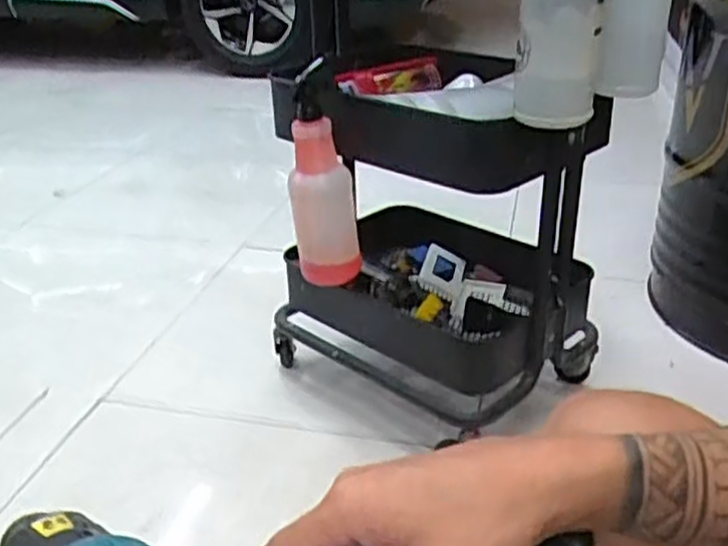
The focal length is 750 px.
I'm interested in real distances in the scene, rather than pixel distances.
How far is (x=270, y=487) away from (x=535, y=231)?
0.56 metres

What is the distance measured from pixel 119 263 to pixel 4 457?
77.3 cm

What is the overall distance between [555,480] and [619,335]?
126.9 cm

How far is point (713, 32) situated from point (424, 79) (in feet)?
1.58

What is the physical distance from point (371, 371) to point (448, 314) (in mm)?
150

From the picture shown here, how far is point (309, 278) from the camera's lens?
1.10 metres

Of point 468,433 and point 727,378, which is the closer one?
point 468,433

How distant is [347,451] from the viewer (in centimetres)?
114.7

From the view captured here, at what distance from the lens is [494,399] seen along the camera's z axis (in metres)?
1.05

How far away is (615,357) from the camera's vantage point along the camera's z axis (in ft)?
4.75

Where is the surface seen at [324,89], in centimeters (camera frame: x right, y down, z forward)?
(-5.0, -23.4, 96.0)

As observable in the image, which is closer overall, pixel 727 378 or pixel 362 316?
pixel 362 316

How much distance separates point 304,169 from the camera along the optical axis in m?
1.00

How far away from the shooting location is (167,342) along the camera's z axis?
1.33 metres

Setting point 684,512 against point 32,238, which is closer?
point 684,512

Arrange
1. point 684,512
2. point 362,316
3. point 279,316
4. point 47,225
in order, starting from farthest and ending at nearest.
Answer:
point 47,225
point 279,316
point 362,316
point 684,512

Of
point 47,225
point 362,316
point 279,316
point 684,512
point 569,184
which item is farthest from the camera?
point 47,225

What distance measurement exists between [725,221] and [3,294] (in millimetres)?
1510

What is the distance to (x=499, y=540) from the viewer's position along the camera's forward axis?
0.904 ft

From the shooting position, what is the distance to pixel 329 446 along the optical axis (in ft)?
3.81

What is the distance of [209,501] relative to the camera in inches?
43.92

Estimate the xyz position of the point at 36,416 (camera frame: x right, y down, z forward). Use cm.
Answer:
(-54.7, 23.9, 126.0)

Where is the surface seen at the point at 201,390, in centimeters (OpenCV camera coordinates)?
(-27.0, 19.6, 124.9)
